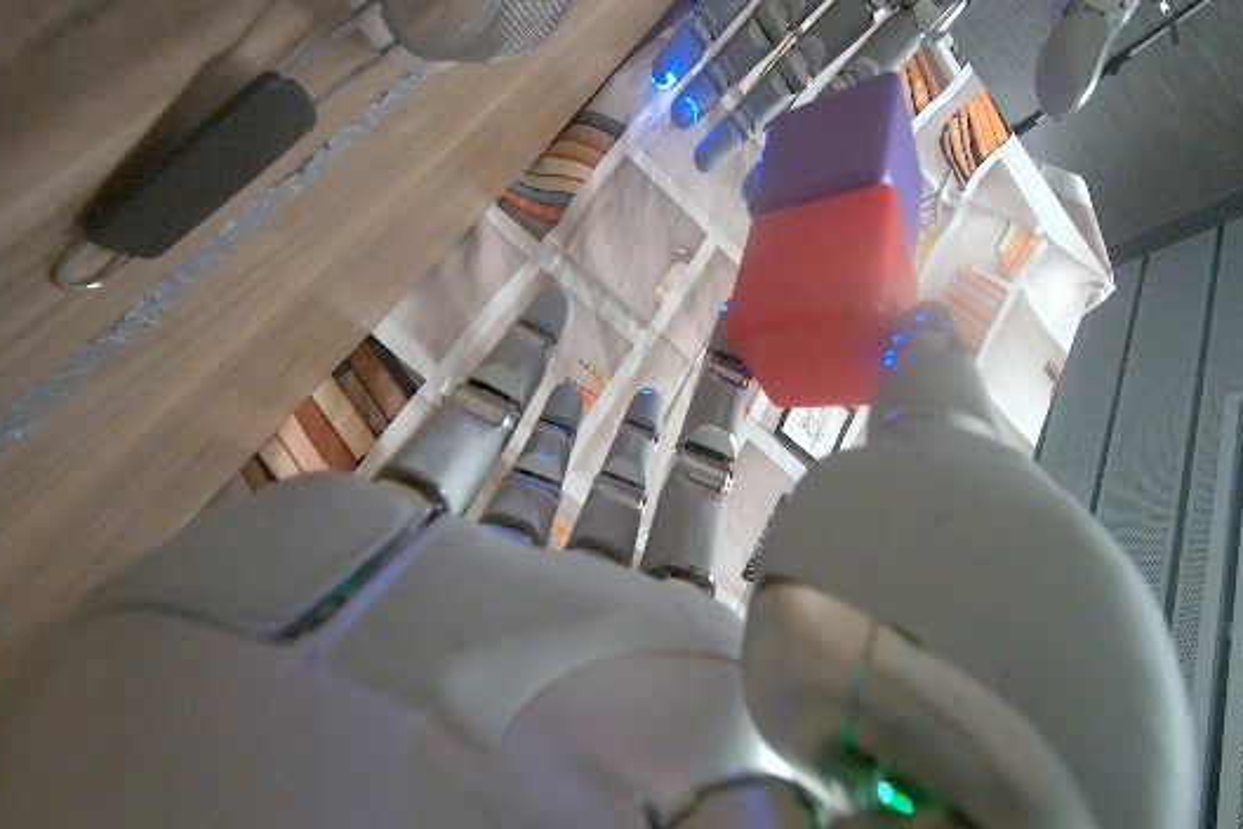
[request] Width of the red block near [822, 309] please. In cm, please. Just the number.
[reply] 4.4
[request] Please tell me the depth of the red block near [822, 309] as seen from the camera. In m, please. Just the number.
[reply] 0.124
